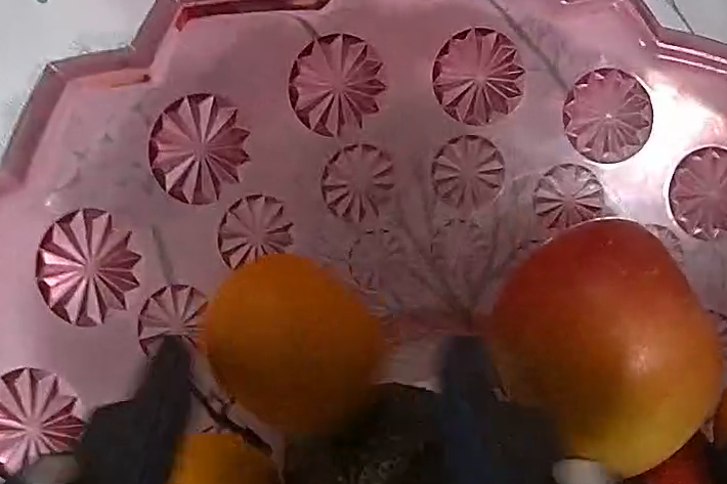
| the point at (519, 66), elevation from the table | 4.5 centimetres |
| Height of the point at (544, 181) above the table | 2.5 centimetres |
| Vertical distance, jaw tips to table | 5.6 centimetres |
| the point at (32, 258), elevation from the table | 5.2 centimetres |
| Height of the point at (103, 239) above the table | 4.4 centimetres |
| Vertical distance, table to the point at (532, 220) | 1.7 centimetres |
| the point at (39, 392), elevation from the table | 4.3 centimetres |
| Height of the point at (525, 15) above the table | 5.8 centimetres |
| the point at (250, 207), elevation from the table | 2.7 centimetres |
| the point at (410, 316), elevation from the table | 0.0 centimetres |
